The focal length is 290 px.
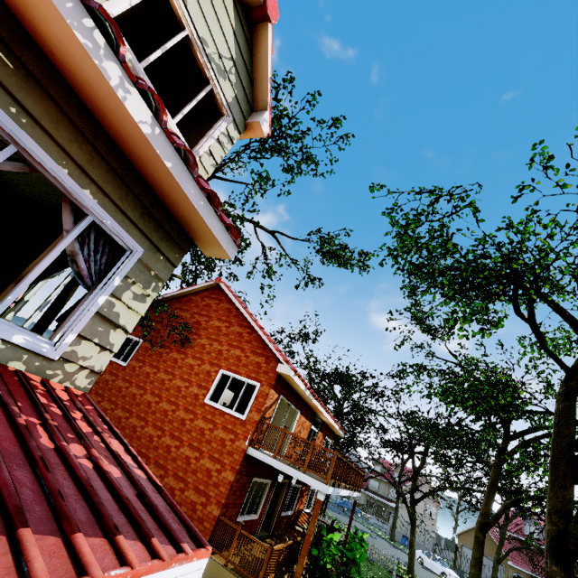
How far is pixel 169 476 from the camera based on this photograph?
33.7 feet

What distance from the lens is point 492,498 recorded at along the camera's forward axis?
14.6m

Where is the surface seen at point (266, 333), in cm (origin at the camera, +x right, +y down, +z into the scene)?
(-94, 190, 1226)

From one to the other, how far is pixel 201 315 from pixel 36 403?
12224mm

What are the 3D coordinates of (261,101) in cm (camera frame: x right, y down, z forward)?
(-44, -297, 458)

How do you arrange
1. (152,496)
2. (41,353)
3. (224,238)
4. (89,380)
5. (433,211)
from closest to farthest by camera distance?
(152,496)
(41,353)
(89,380)
(224,238)
(433,211)

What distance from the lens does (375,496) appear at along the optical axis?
47375 millimetres

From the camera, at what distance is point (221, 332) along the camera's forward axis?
520 inches

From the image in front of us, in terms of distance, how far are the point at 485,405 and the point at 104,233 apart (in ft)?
38.9

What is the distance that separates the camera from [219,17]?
377 centimetres

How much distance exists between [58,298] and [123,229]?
1444 cm

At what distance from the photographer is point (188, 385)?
12164 millimetres

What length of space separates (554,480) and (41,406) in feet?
29.7

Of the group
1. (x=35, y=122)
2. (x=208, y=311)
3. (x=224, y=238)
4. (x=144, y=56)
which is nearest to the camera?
(x=35, y=122)

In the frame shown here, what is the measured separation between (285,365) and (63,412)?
357 inches

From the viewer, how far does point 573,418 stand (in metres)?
6.49

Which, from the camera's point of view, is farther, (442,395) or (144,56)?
(442,395)

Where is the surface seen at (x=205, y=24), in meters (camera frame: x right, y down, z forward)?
(-1.05, -3.31, 3.62)

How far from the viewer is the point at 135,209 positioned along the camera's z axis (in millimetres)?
3223

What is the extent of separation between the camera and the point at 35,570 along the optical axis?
1090 millimetres

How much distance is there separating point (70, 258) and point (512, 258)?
27.7 ft

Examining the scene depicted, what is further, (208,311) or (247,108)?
(208,311)

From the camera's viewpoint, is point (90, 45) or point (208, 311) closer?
point (90, 45)
